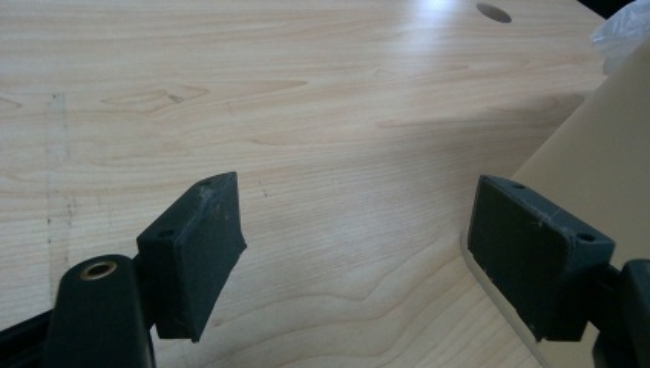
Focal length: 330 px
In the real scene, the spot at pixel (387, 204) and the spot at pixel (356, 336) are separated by 79 millimeters, point to point.
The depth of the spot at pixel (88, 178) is 168 millimeters.
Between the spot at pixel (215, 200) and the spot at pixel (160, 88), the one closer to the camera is the spot at pixel (215, 200).
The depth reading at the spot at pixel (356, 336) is 151 millimeters.
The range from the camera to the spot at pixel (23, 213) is 151 millimeters.
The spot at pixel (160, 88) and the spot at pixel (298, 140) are 97 millimeters apart.
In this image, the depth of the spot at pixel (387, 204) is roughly 201 millimeters.
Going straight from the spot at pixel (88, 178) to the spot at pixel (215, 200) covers 128 millimeters.
